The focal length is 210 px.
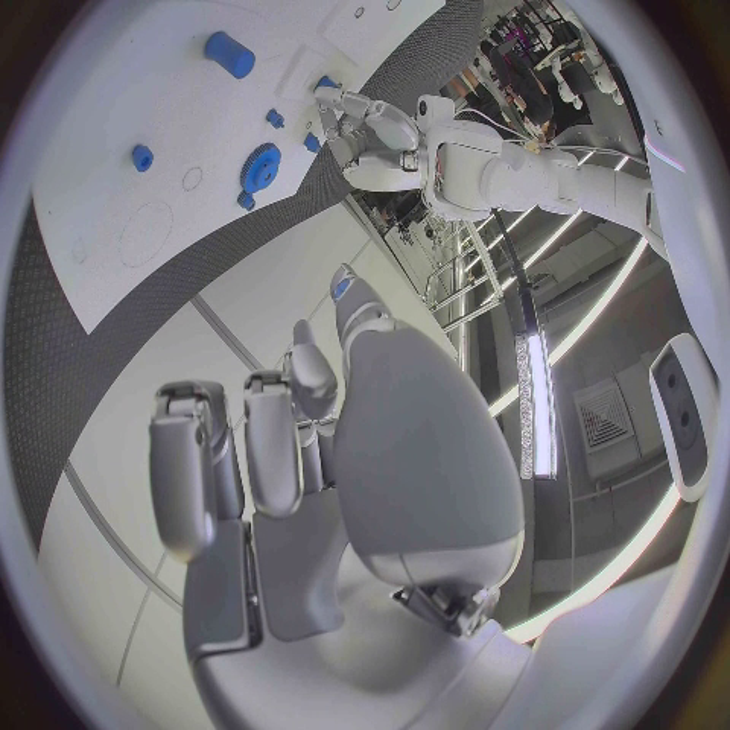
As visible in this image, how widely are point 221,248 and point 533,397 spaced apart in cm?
80.6

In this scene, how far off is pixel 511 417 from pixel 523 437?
6.449ft

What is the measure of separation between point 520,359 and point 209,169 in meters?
0.78

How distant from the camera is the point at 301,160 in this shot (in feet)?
0.90

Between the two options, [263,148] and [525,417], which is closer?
[263,148]

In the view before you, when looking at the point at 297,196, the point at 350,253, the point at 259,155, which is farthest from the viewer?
the point at 350,253

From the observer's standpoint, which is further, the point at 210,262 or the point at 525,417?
the point at 525,417

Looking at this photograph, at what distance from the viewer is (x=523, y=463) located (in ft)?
1.42

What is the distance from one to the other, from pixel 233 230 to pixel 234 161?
5.12 inches

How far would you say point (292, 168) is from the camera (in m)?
0.27

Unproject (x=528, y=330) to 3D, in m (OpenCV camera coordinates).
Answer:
(0.543, -0.088, 0.521)

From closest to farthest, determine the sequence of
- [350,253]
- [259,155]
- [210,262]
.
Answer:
[259,155] < [210,262] < [350,253]

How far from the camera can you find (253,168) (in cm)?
18.3

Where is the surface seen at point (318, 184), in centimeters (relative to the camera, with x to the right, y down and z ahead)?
(-9.7, -35.2, 42.1)

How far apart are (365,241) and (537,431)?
1.32m

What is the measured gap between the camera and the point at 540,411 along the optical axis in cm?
45.0

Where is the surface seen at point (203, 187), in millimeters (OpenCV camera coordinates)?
(-165, -151, 148)

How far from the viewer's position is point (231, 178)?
17.8 centimetres

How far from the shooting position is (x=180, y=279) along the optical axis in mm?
219

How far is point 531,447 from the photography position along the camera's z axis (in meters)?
0.44

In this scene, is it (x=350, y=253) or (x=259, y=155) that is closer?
(x=259, y=155)

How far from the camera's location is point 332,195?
576 mm

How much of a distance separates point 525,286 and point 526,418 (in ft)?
1.24
